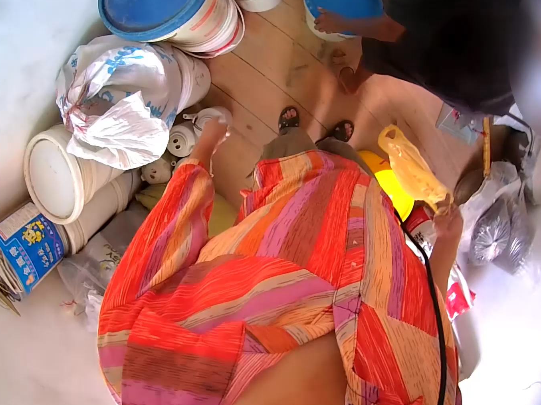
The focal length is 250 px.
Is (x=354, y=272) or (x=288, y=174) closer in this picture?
(x=354, y=272)

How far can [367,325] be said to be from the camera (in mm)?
172

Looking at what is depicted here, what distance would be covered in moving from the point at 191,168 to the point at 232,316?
1.103ft

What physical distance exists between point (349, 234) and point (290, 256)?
0.090 meters

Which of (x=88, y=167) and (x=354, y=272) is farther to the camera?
(x=88, y=167)

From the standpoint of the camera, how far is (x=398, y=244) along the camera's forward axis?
0.824 ft

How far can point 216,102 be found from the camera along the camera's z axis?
1194 millimetres

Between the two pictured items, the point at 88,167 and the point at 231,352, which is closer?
the point at 231,352

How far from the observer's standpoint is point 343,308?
0.172 m

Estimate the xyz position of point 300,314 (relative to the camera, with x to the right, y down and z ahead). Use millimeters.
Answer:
(25, 84, 171)

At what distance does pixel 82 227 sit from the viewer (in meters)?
0.785

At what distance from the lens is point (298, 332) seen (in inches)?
5.71

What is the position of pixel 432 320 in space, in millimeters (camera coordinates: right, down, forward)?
(160, 108, 176)

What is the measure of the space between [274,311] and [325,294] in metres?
0.045

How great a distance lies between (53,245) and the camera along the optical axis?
63.7cm

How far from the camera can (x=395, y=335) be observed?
0.548 ft

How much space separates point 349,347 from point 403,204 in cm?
106.5

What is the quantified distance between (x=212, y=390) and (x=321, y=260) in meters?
0.135

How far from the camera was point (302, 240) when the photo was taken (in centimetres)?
21.3

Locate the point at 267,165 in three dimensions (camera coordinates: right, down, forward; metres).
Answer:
(-0.006, -0.074, 0.488)

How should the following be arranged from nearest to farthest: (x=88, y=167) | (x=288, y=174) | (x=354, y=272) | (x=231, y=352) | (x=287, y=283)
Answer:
(x=231, y=352) < (x=287, y=283) < (x=354, y=272) < (x=288, y=174) < (x=88, y=167)

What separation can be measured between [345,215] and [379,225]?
0.049 meters

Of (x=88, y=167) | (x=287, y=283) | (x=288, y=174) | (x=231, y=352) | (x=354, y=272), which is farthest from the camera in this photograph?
(x=88, y=167)
